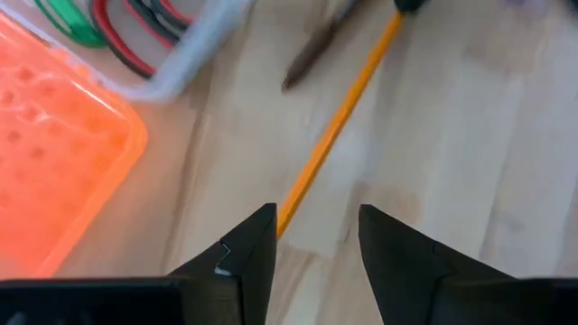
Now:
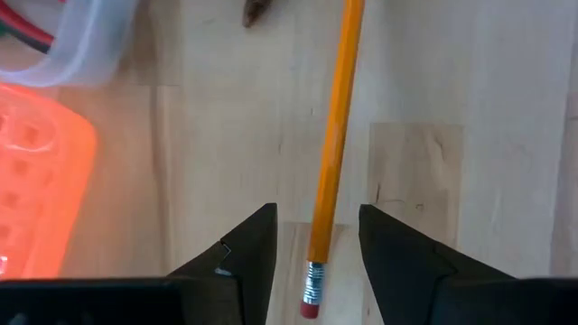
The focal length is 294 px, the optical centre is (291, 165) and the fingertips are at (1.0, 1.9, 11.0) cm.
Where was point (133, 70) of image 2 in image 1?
[188, 96]
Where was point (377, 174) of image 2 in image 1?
[350, 219]
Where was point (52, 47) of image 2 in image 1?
[153, 76]
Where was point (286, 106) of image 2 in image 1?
[295, 153]
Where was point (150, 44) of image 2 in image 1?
[207, 80]
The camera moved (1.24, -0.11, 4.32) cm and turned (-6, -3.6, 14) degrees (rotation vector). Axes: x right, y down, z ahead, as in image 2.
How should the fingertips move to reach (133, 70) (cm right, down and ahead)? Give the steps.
Same point in image 1: (188, 96)
Lens distortion: small
With the camera's turn undone = (188, 96) rotated by (6, 3.6, -14) degrees = (189, 90)
Parallax in x = 189 - 133 = 56 px
Pixels from centre = 189 - 291 = -102 px
Depth = (focal length × move right - pixels from centre × move ahead) / parallax = (294 × 1.24 - (-102) × 4.32) / 56 = (364.56 - (-440.64)) / 56 = 805.2 / 56 = 14.4 cm
Right of the camera = (x - centre x) × depth / focal length = (133 - 291) × 14.4 / 294 = -7.7 cm
Down from the camera = (y - centre y) × depth / focal length = (70 - 165) × 14.4 / 294 = -4.7 cm
From the fingertips = (right, down, depth) - fingertips = (-7.7, -4.7, 14.4) - (1.0, 1.9, 11.0) = (-8.7, -6.6, 3.4) cm
Between the fingers? no
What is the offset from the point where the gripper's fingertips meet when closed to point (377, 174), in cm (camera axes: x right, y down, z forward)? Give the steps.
Same point in image 1: (350, 219)
Lens distortion: small
With the camera's turn undone = (350, 219) rotated by (6, 3.6, -14) degrees = (376, 170)
Parallax in y = 170 - 174 = -4 px, too small to triangulate
Estimated depth ≈ 13.7 cm
Right of the camera = (x - centre x) × depth / focal length = (377 - 291) × 13.7 / 294 = 4.0 cm
Down from the camera = (y - centre y) × depth / focal length = (174 - 165) × 13.7 / 294 = 0.4 cm
From the fingertips = (right, down, depth) - fingertips = (4.0, 0.4, 13.7) - (1.0, 1.9, 11.0) = (3.0, -1.5, 2.7) cm
Between the fingers? no
